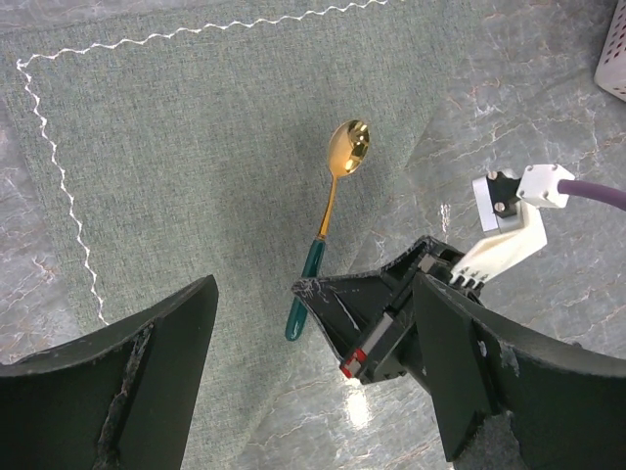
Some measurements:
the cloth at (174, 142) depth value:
32.5 cm.
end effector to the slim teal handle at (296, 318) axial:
7.3 cm.
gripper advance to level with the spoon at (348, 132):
16.9 cm.
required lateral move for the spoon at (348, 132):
Right.
